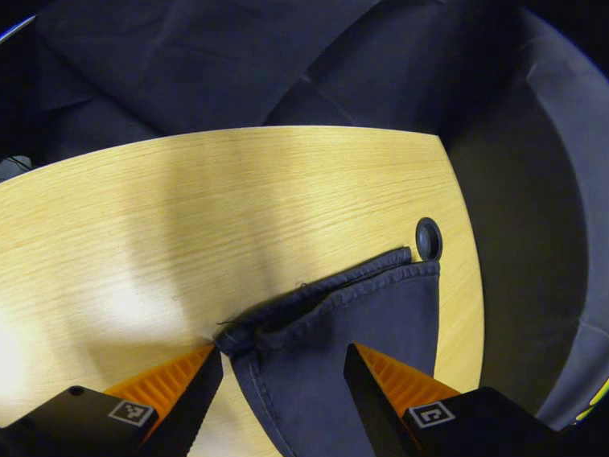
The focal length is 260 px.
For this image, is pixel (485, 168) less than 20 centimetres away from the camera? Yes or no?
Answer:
no
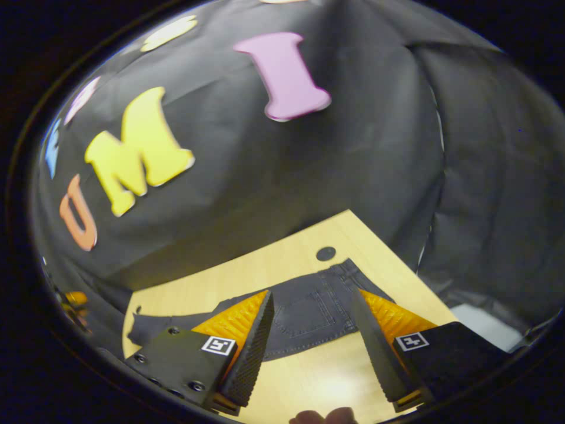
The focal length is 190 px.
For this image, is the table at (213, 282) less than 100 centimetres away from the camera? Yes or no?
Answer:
yes
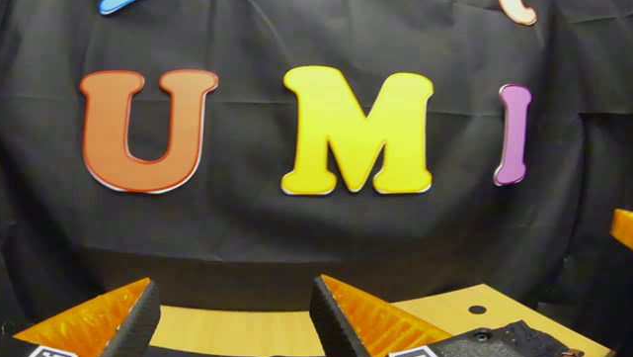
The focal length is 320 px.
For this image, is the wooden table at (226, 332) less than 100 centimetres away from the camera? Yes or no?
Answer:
yes
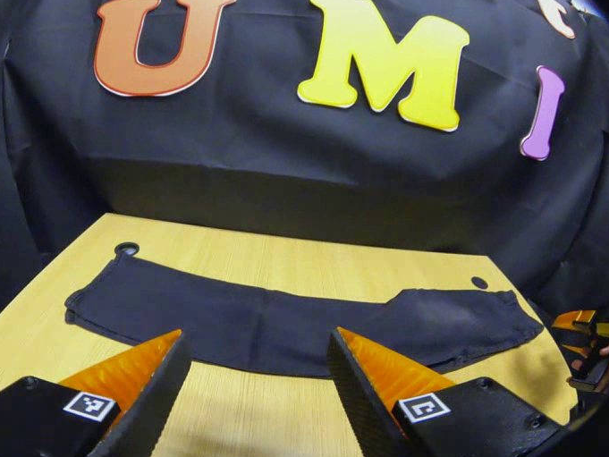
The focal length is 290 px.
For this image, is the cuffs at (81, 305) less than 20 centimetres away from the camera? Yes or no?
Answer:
no
